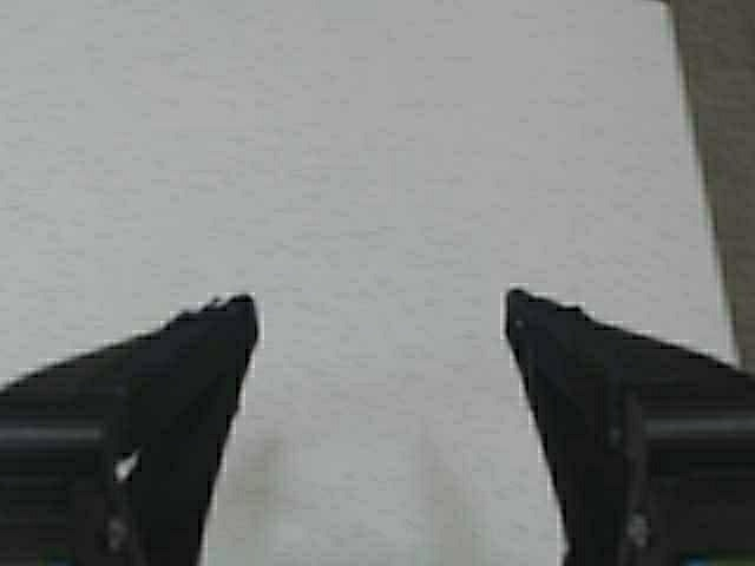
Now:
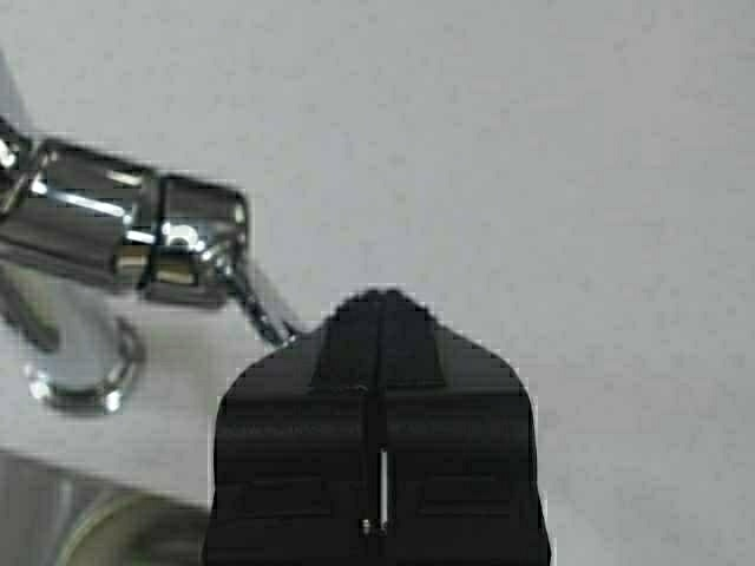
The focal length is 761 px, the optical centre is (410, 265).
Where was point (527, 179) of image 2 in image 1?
[219, 213]
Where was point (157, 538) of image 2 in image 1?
out of view
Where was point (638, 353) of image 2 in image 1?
[361, 351]
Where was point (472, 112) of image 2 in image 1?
[151, 164]
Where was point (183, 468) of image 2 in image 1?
out of view
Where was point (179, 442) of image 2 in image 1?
out of view
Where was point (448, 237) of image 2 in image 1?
[141, 293]
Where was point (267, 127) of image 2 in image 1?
out of view
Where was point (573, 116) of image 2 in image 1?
[260, 139]
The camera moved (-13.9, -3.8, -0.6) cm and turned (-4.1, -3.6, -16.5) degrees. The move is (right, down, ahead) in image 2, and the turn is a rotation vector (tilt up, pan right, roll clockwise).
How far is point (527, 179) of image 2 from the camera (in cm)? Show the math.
In image 1: (219, 213)
Lens distortion: small
With the camera's turn undone = (219, 213) rotated by (4.1, 3.6, 16.5) degrees = (297, 114)
Parallax in x = 297 − 527 = -230 px
Pixels from centre = 297 − 410 = -113 px
Depth = (focal length × move right − pixels from centre × move ahead) ÷ parallax = (761 × (-13.9) − (-113) × (-0.6)) ÷ (-230) = (-10577.9 − 67.8) ÷ (-230) = -10645.7 ÷ (-230) = 46.3 cm
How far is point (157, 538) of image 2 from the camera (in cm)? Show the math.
In image 1: out of view, so can't triangulate
Depth by eye ≈ 35.9 cm
